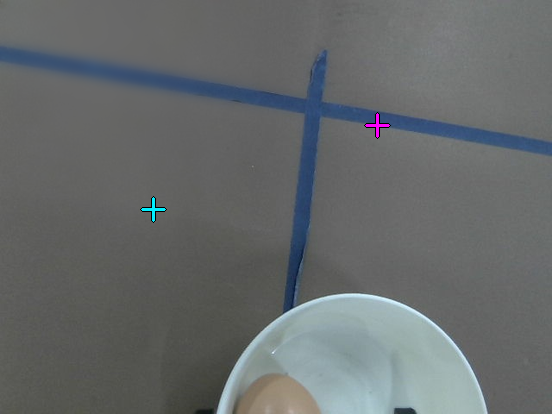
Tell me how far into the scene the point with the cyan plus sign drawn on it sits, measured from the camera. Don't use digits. two hundred twenty-five millimetres
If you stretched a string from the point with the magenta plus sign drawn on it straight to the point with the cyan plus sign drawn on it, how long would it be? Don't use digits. one hundred forty-five millimetres
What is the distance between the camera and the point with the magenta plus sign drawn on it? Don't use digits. two hundred fifty-three millimetres
